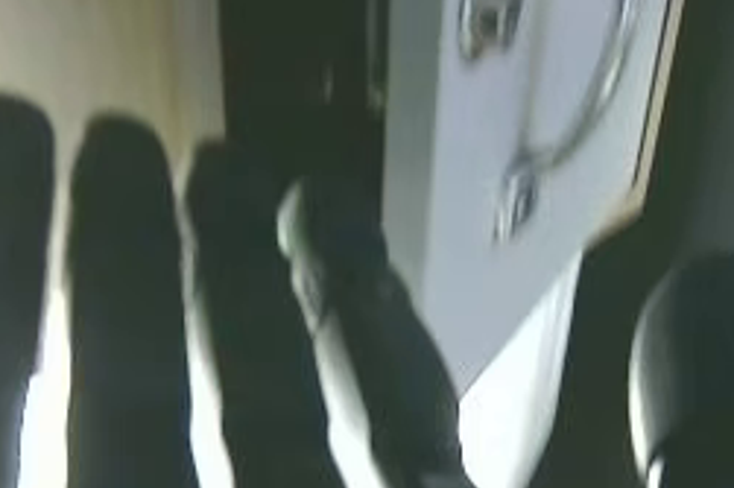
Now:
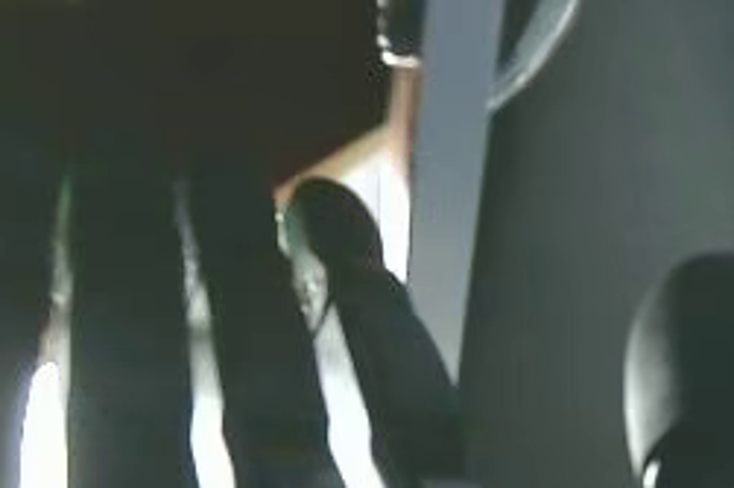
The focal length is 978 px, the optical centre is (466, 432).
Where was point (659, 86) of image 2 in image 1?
out of view
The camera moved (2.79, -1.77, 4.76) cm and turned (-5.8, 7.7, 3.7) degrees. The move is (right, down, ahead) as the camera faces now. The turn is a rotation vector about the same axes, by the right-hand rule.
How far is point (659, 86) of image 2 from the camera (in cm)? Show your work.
In image 1: out of view, so can't triangulate
Depth ~ 86.6 cm
